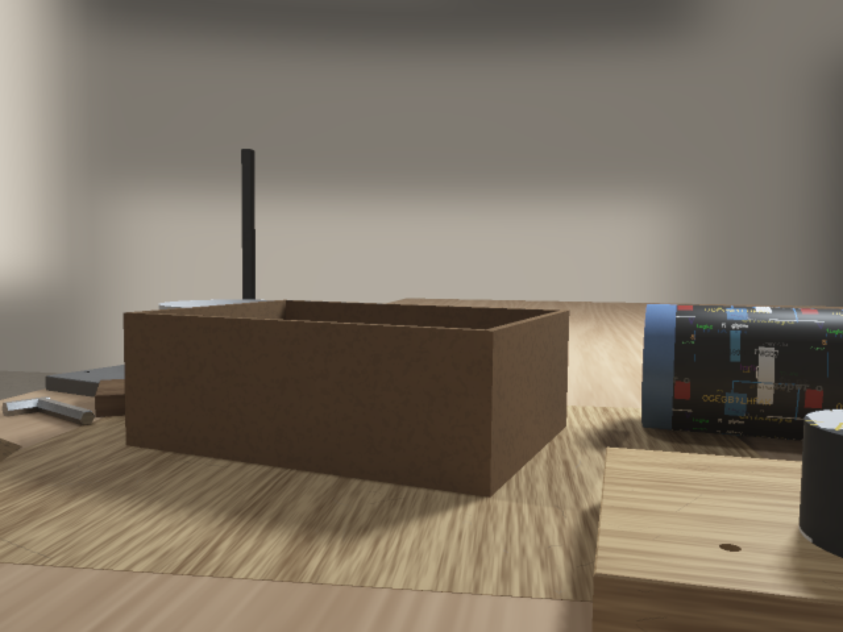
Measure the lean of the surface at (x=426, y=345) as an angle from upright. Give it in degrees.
0
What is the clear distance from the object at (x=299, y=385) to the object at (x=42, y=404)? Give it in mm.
49
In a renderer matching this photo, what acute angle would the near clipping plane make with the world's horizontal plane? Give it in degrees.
86
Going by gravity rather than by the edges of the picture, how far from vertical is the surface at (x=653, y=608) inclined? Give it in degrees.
0
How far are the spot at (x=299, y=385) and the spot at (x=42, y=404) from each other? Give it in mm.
197
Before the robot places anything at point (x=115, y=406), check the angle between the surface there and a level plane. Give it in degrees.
90
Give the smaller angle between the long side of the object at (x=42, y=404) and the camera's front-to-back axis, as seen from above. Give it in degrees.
51
